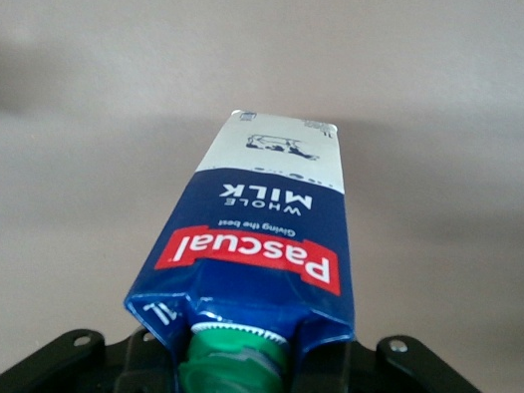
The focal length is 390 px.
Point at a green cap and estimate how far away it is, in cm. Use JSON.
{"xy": [234, 369], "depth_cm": 9.4}
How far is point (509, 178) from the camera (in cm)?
43.9
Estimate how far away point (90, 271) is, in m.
0.466
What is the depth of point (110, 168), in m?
0.441
